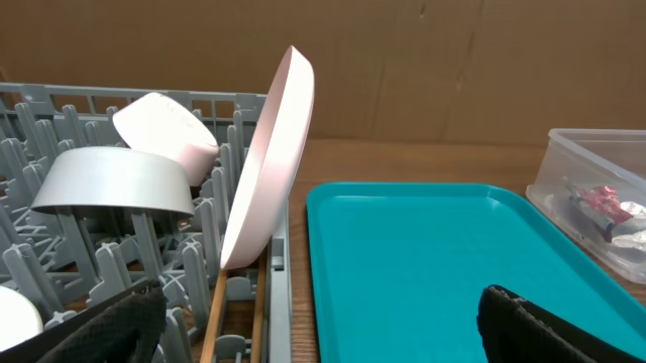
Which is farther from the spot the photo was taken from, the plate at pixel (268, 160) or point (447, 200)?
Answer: point (447, 200)
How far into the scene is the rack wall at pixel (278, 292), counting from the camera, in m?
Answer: 0.17 m
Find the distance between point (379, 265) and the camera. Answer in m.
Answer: 0.34 m
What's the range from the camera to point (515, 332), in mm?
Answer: 78 mm
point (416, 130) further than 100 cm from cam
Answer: no
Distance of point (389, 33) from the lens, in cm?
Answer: 53 cm
